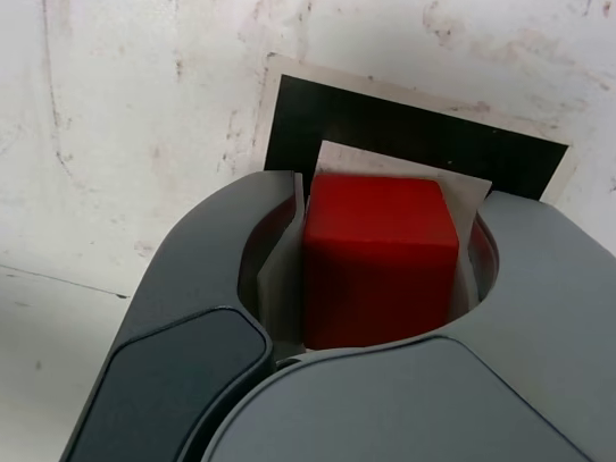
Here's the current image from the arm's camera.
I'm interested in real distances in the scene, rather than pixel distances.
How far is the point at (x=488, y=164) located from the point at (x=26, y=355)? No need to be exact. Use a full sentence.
The distance separating the point at (x=488, y=164) and the point at (x=26, y=355) is roughly 24 centimeters.

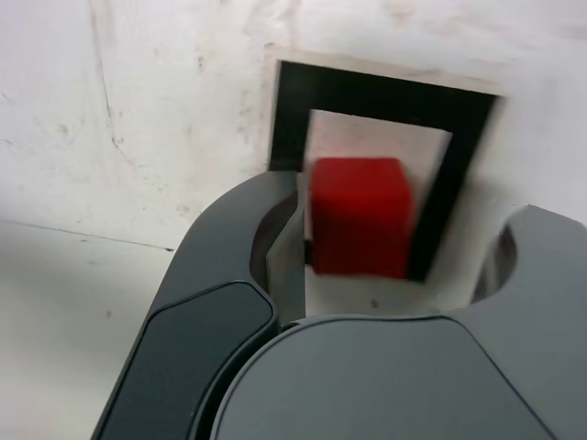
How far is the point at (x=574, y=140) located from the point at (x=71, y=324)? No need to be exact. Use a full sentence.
The distance separating the point at (x=574, y=140) and the point at (x=71, y=324) is roughly 32 centimeters.

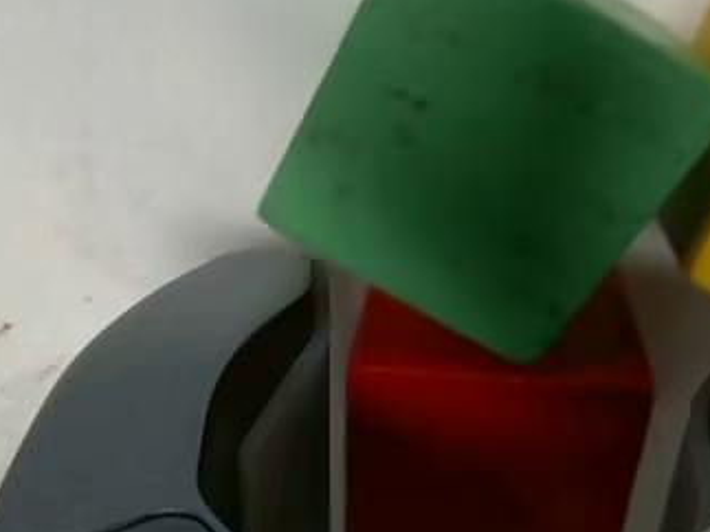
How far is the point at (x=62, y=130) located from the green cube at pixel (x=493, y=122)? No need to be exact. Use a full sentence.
The distance separating the point at (x=62, y=130) and the green cube at pixel (x=493, y=122) is roughly 8 centimeters.

